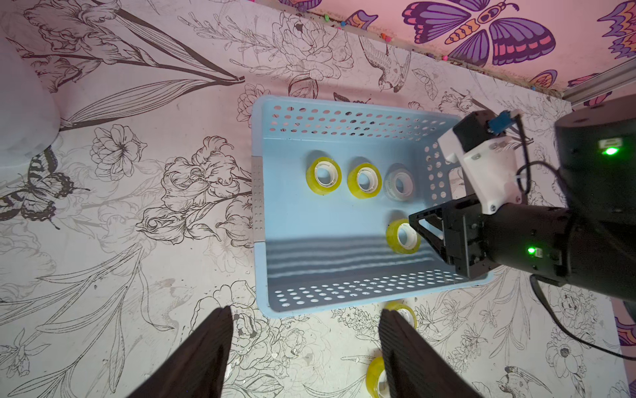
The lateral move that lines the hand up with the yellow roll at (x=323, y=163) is 2.3 cm right.
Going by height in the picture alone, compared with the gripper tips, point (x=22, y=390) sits lower.
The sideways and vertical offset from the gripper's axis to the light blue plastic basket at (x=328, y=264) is 2.8 cm right and 13.0 cm down.
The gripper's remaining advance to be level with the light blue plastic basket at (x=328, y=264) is 17.1 cm.
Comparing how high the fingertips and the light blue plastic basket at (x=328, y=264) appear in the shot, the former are lower.
